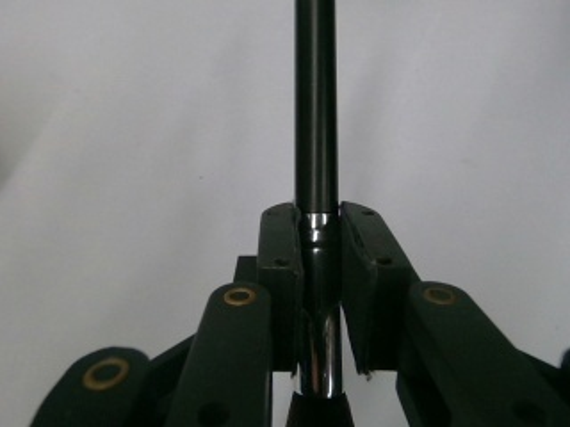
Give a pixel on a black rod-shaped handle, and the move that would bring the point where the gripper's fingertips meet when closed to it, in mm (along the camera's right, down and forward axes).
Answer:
[314, 107], offset (-1, -31, -26)

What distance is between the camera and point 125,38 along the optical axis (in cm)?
20.4

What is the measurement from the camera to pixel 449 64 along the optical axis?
0.194m

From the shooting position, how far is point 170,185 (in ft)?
0.591

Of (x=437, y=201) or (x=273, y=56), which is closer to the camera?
(x=437, y=201)

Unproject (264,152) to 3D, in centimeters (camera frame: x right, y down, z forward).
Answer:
(-1.0, -2.9, 18.3)

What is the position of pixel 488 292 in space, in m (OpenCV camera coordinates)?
(0.086, 0.033, 0.163)

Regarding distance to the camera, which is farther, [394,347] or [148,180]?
[148,180]

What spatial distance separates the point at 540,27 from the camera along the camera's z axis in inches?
7.78

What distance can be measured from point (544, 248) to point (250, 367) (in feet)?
0.536

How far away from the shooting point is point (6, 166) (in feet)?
0.609

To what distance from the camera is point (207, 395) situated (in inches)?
1.91

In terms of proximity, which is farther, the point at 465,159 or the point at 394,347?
the point at 465,159

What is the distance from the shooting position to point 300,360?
0.088 metres

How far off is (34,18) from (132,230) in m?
0.140

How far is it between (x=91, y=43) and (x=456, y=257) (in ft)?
0.696

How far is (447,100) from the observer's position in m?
0.188
